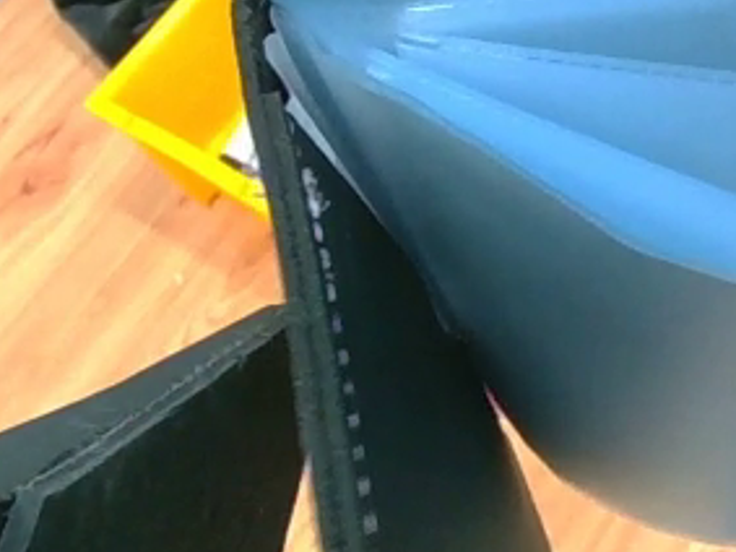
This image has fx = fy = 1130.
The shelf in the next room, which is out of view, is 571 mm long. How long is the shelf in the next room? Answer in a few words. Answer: 571 mm
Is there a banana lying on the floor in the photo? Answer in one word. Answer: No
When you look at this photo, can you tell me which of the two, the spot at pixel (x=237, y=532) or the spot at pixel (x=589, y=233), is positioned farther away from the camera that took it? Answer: the spot at pixel (x=237, y=532)
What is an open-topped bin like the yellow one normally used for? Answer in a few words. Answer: Holding or storing items
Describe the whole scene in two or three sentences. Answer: A close-up shows a black item with a stitched or dashed line along it, next to translucent bluish plastic sheets that fan out to the right. A yellow open container sits near the top left. Underneath is a light brown surface with a wood-grain look.
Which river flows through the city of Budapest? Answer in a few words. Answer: The Danube
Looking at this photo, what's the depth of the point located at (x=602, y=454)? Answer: 13.0 centimeters
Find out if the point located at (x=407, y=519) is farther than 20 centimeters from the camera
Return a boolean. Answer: false
